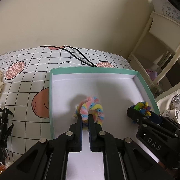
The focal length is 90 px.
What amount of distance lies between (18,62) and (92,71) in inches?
8.26

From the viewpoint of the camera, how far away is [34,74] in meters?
0.162

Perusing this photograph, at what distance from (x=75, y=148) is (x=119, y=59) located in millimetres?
319

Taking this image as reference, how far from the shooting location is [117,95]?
18.1cm

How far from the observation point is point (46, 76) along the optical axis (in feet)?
0.551

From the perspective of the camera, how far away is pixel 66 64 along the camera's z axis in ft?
0.671

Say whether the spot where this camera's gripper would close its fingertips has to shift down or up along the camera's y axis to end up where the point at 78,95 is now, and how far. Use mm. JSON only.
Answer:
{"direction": "up", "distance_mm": 32}

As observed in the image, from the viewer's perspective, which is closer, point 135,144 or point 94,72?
point 135,144

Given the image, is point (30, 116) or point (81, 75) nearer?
point (30, 116)

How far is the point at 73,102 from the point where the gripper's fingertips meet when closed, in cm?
3.3

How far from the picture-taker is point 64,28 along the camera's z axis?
0.824 feet

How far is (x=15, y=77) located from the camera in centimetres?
14.4

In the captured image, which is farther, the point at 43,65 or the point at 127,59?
the point at 127,59

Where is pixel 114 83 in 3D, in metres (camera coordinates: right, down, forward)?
(0.058, -0.016, 0.200)

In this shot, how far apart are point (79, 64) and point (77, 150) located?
20.0 cm

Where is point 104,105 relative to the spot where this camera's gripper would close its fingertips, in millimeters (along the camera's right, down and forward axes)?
(38, -13, 31)

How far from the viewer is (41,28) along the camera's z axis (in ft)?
0.724

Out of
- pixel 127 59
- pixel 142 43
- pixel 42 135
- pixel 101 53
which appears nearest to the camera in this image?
pixel 42 135

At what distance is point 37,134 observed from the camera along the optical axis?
101mm

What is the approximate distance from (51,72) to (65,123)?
91mm

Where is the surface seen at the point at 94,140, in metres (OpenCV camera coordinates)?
(0.005, 0.044, 0.066)

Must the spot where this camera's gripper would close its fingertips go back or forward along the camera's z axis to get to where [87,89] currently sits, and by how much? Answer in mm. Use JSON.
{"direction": "forward", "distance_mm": 42}

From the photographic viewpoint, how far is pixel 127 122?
150mm

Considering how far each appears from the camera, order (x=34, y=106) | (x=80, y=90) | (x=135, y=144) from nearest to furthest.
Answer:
(x=135, y=144)
(x=34, y=106)
(x=80, y=90)

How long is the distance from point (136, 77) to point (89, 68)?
150 millimetres

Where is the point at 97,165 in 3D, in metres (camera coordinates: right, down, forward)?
(0.015, 0.117, 0.093)

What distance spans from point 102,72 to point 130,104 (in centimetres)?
9.7
